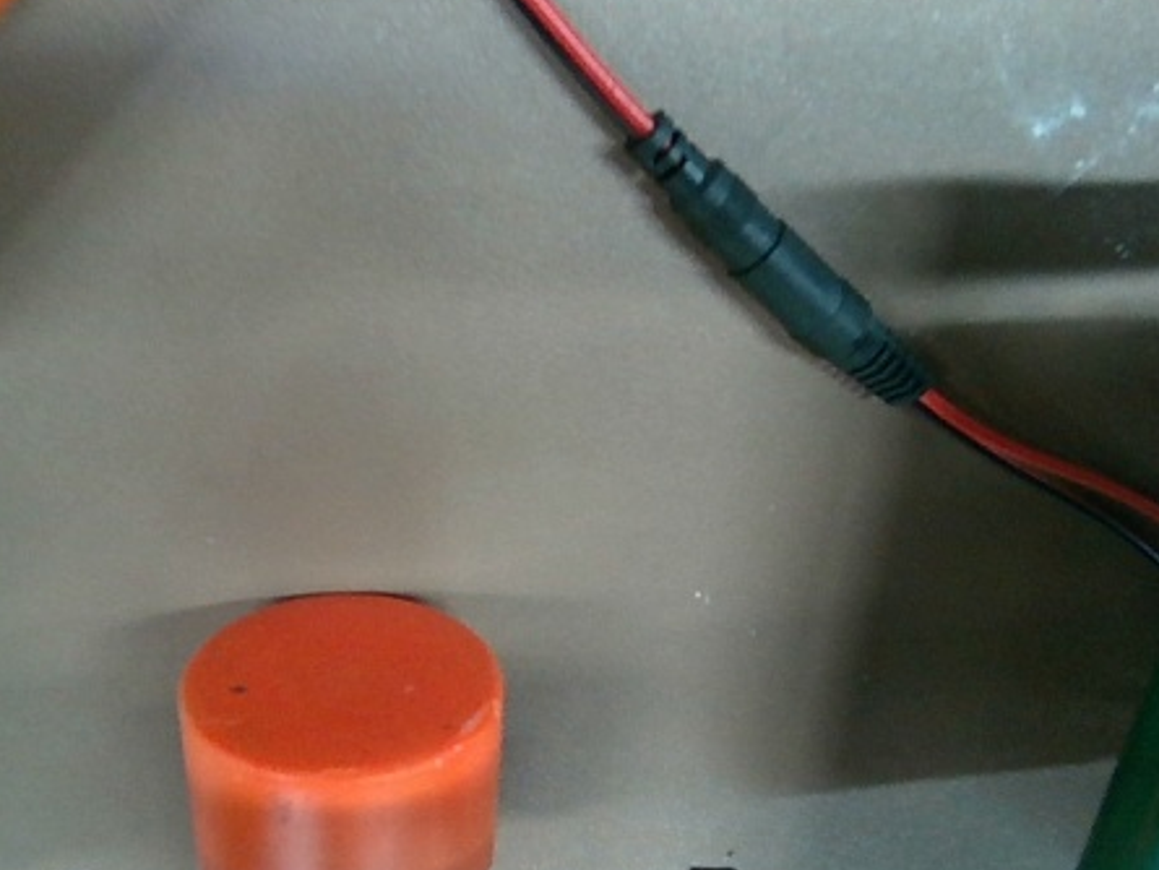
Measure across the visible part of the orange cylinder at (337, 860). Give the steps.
Real size ≈ 4.1 cm
Edges: (201, 860), (490, 860)
Size in the image = 490 - 201 = 289 px
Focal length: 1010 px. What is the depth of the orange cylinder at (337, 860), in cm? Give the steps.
Distance = focal length × real size / size in the image = 1010 × 4.1 / 289 = 14.3 cm
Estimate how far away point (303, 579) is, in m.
0.16
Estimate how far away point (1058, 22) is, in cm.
13.9
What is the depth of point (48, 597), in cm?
15.7
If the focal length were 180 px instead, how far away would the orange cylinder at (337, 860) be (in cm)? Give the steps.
Distance = focal length × real size / size in the image = 180 × 4.1 / 289 = 2.6 cm
